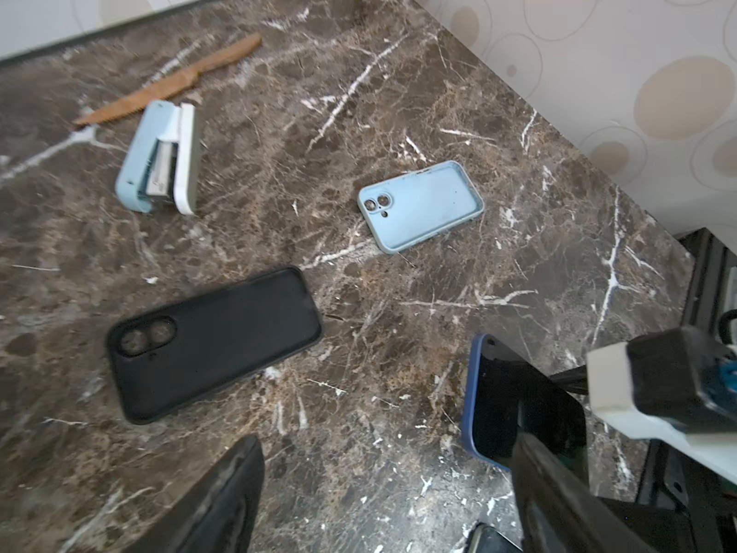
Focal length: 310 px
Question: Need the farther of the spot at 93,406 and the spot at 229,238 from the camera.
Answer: spot at 229,238

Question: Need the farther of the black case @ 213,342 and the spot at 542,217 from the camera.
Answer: spot at 542,217

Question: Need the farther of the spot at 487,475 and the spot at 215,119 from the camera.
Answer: spot at 215,119

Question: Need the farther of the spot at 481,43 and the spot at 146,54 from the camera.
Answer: spot at 481,43

